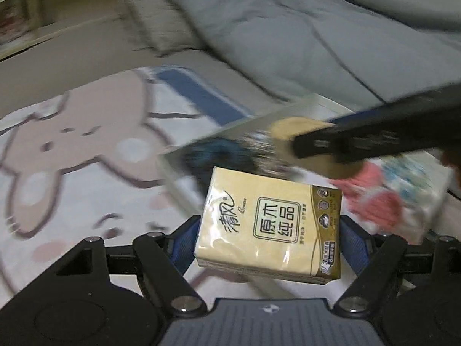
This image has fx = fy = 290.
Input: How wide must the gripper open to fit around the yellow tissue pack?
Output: Approximately 0.068 m
